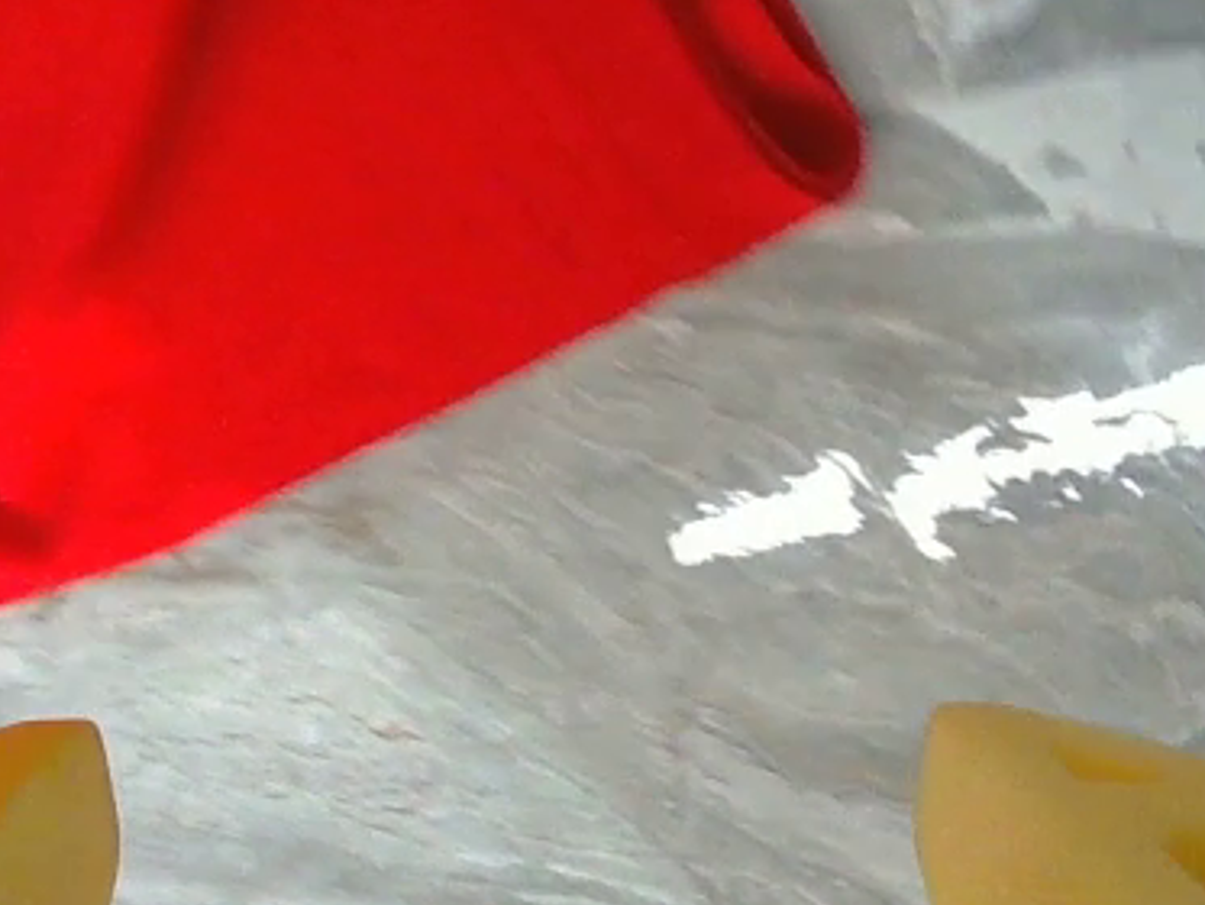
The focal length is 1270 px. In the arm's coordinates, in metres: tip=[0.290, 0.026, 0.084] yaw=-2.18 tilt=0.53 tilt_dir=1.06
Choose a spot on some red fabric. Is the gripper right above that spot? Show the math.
Red fabric: pixel (121, 1)
Where the gripper would land: (825, 332)
Offset right in the picture: about -0.100 m
Offset up in the picture: about 0.030 m
Picture right, in the arm's axes = (cos(yaw), sin(yaw)) = (cos(-2.18), sin(-2.18)) = (-0.572, -0.820)
Picture up, in the arm's axes = (-sin(yaw), cos(yaw)) = (0.820, -0.572)
Move = offset right * picture right + offset up * picture up = -0.100 * (-0.572, -0.820) + 0.030 * (0.820, -0.572) = (0.082, 0.065) m
Goal = tip + move = (0.290, 0.026) + (0.082, 0.065) = (0.372, 0.091) m
Distance to move = sqrt(0.082^2 + 0.065^2) = 0.105 m
Lined up (within 0.02 m)? 0.105 >= 0.02, so no
